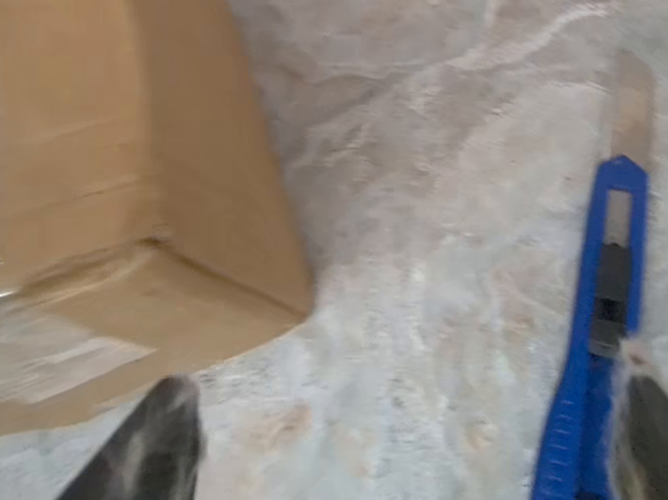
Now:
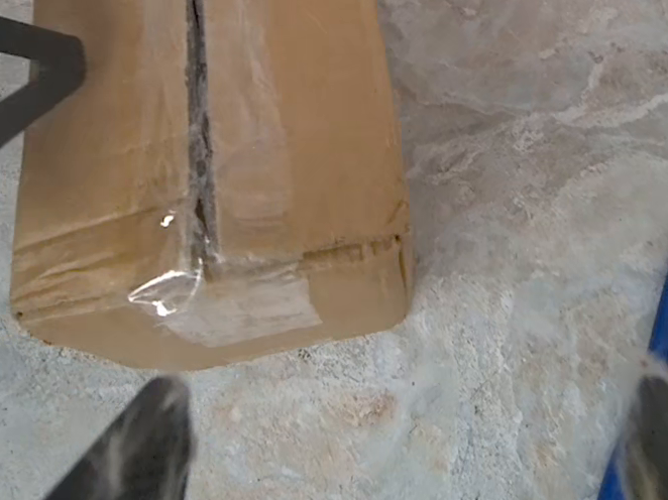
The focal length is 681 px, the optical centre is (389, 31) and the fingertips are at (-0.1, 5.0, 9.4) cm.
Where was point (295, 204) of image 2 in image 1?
[10, 230]
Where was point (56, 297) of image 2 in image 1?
out of view
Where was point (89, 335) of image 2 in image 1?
out of view
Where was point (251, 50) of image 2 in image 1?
out of view
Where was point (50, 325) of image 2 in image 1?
out of view
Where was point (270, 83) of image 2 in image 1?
out of view
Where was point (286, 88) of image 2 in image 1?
[9, 100]
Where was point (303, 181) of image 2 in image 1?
[22, 203]
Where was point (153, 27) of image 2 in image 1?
out of view
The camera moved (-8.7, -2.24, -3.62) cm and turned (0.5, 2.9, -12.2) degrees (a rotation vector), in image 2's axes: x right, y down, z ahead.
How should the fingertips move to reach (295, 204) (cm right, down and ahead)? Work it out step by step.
In image 1: (10, 230)
Lens distortion: small
Corrected for the turn = (10, 230) rotated by (-0.5, -2.9, 12.2) degrees = (-73, 152)
Shift in x = -73 − 295 = -368 px
Pixels from centre = -73 − 389 = -462 px
Depth = (focal length × move right − pixels from centre × move ahead) ÷ shift = (681 × (-8.7) − (-462) × (-3.62)) ÷ (-368) = (-5924.7 − 1672.44) ÷ (-368) = -7597.14 ÷ (-368) = 20.6 cm
Right of the camera ≈ -2.8 cm
Down from the camera ≈ 4.8 cm
From the fingertips = (right, down, depth) − fingertips = (-2.8, 4.8, 20.6) − (-0.1, 5.0, 9.4) = (-2.7, -0.2, 11.2) cm
Between the fingers? no
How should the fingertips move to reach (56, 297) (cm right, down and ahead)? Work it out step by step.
In image 1: out of view, so can't triangulate
Estimated depth ≈ 20.7 cm
Right of the camera ≈ -10.1 cm
Down from the camera ≈ 7.5 cm
From the fingertips = (right, down, depth) − fingertips = (-10.1, 7.5, 20.7) − (-0.1, 5.0, 9.4) = (-10.0, 2.5, 11.3) cm
Between the fingers? no
